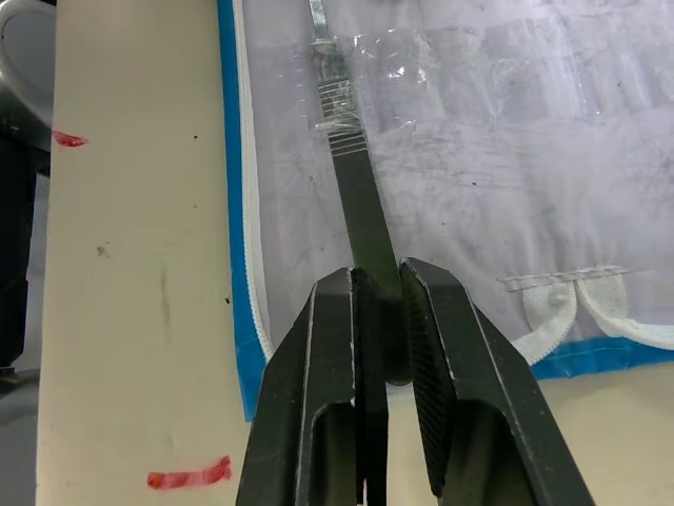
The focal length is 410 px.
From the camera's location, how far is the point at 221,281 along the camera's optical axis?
0.117 meters

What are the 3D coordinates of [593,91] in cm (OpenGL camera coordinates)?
(8.0, 4.9, -12.8)

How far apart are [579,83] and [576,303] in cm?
6.8

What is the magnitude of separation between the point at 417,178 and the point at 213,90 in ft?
0.224

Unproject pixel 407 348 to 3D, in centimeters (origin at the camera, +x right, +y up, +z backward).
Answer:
(1.7, -2.4, -10.0)

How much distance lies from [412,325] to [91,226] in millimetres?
94

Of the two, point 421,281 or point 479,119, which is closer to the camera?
point 421,281

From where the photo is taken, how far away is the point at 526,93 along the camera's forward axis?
12.7 cm

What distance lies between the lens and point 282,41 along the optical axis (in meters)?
0.128

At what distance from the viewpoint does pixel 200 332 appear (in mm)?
114

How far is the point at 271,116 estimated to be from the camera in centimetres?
12.3

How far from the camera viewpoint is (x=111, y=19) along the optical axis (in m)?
0.133

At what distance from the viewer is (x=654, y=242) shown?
0.386 ft

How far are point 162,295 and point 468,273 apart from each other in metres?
0.085

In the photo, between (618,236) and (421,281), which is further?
(618,236)

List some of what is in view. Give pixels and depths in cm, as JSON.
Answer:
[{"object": "slender instrument", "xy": [353, 178], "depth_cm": 11.7}]

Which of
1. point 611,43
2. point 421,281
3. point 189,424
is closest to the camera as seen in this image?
point 421,281

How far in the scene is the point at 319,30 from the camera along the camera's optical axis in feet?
0.425
